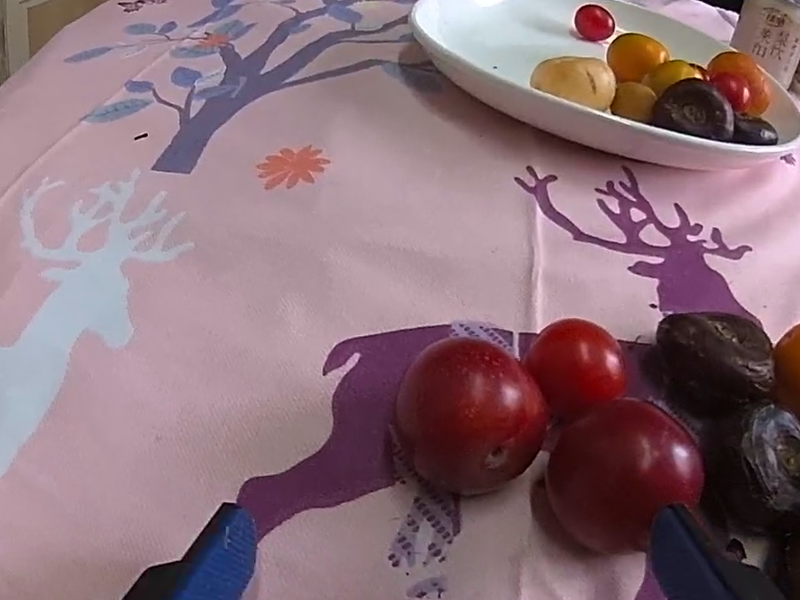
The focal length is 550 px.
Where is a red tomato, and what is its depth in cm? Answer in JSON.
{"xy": [471, 416], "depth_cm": 12.6}
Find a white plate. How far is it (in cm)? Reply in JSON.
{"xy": [486, 35], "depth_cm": 32.1}
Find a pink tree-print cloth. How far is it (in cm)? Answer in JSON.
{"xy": [157, 292], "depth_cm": 17.6}
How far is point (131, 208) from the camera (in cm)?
20.1
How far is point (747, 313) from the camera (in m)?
0.20
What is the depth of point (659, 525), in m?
0.11
